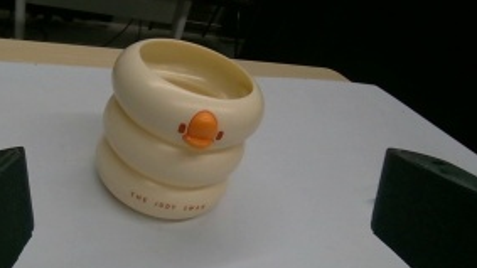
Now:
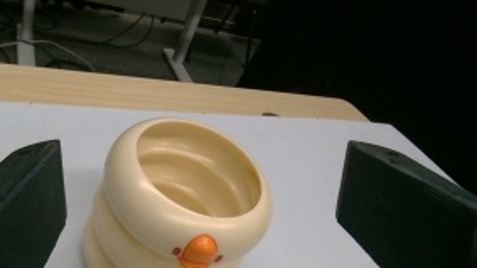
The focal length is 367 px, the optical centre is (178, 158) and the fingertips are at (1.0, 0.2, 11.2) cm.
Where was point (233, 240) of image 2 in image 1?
[231, 120]
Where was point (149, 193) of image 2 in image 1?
[157, 86]
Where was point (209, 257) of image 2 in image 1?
[211, 131]
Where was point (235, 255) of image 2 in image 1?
[235, 139]
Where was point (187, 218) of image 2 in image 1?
[190, 100]
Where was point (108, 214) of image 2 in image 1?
[119, 115]
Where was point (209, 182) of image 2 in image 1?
[205, 92]
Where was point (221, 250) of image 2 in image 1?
[221, 126]
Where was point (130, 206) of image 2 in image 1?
[139, 98]
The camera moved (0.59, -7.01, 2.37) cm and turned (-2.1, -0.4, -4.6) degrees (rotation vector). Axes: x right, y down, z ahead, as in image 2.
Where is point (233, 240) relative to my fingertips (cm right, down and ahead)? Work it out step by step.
In image 1: (231, 120)
Lens distortion: small
With the camera's turn undone = (231, 120) rotated by (2.1, 0.4, 4.6) degrees = (237, 111)
Disparity in y = 111 - 240 = -129 px
Pixels from centre = 111 - 158 = -47 px
Depth = (focal length × move down - pixels from centre × move ahead) / disparity = (367 × (-7.01) - (-47) × 2.37) / (-129) = (-2572.67 - (-111.39)) / (-129) = -2461.28 / (-129) = 19.1 cm
Right of the camera = (x - centre x) × depth / focal length = (233 - 178) × 19.1 / 367 = 2.9 cm
Down from the camera = (y - centre y) × depth / focal length = (240 - 158) × 19.1 / 367 = 4.3 cm
Offset = (right, down, depth) - fingertips = (2.9, 4.3, 19.1) - (1.0, 0.2, 11.2) = (1.9, 4.1, 7.9) cm
Between the fingers? no
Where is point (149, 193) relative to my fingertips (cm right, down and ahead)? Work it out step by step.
In image 1: (157, 86)
Lens distortion: small
With the camera's turn undone = (157, 86) rotated by (2.1, 0.4, 4.6) degrees = (166, 71)
Disparity in y = 71 - 193 = -122 px
Pixels from centre = 71 - 158 = -87 px
Depth = (focal length × move down - pixels from centre × move ahead) / disparity = (367 × (-7.01) - (-87) × 2.37) / (-122) = (-2572.67 - (-206.19)) / (-122) = -2366.48 / (-122) = 19.4 cm
Right of the camera = (x - centre x) × depth / focal length = (149 - 178) × 19.4 / 367 = -1.5 cm
Down from the camera = (y - centre y) × depth / focal length = (193 - 158) × 19.4 / 367 = 1.9 cm
Offset = (right, down, depth) - fingertips = (-1.5, 1.9, 19.4) - (1.0, 0.2, 11.2) = (-2.5, 1.7, 8.2) cm
Between the fingers? no
